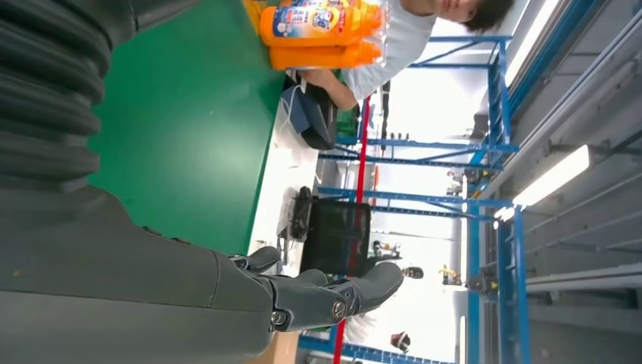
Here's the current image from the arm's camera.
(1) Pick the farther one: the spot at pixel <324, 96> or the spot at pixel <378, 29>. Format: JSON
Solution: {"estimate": "spot at pixel <324, 96>"}
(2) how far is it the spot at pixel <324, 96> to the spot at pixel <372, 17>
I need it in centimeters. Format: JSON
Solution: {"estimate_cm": 48.4}
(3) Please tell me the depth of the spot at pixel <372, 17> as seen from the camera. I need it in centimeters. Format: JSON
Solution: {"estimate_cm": 65.1}
